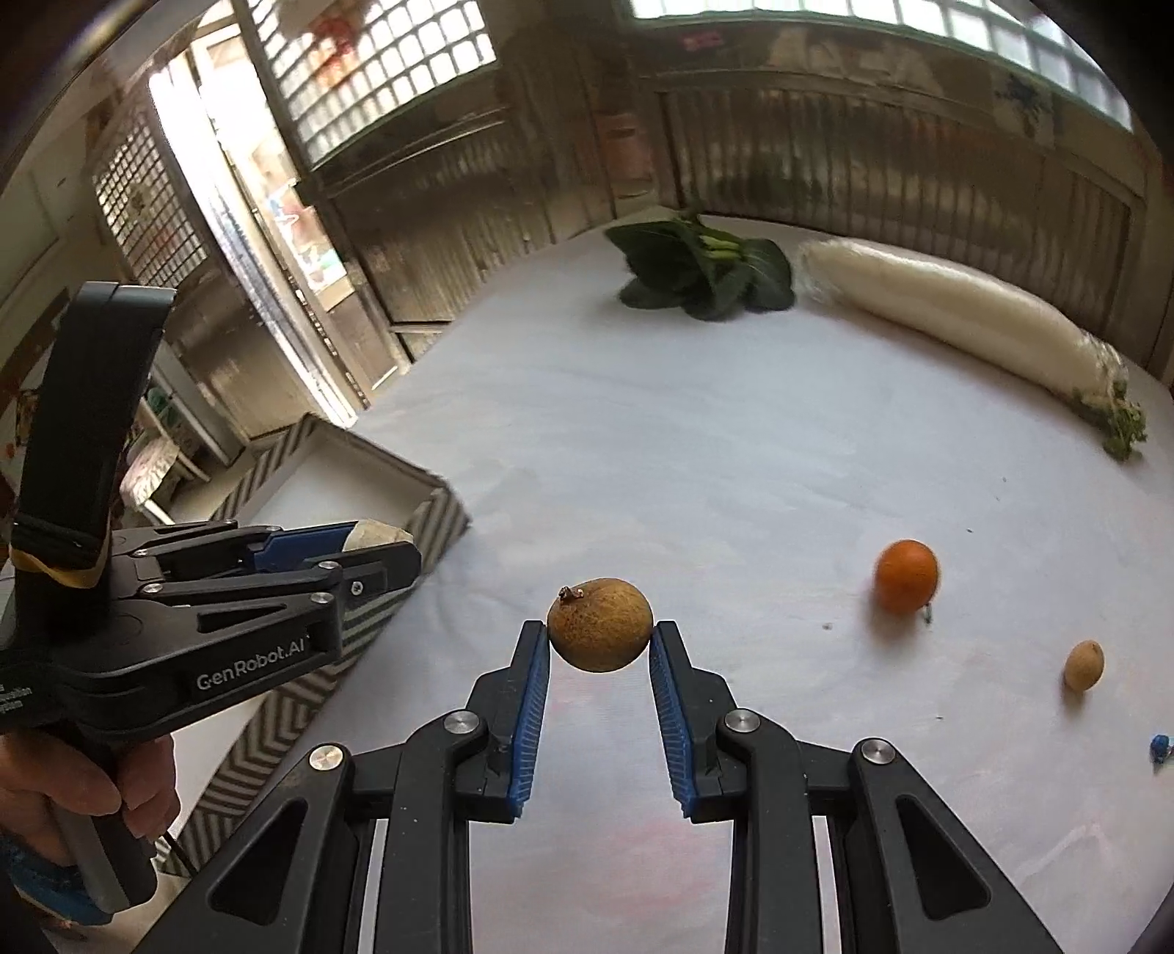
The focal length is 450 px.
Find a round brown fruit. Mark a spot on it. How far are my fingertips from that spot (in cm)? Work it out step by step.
Where the fingertips would meet: pixel (594, 645), depth: about 12.9 cm
Round brown fruit: pixel (600, 624), depth: about 11.1 cm
Forward = object depth - fingertip depth = 11.1 - 12.9 = -1.8 cm
Right of the fingertips: about 0.1 cm
Down from the fingertips: about -1.1 cm
Total distance = sqrt(forward^2 + right^2 + down^2) = sqrt((-1.8)^2 + 0.1^2 + (-1.1)^2) = 2.1 cm
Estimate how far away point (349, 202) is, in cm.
72.3
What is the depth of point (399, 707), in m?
0.197
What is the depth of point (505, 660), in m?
0.202
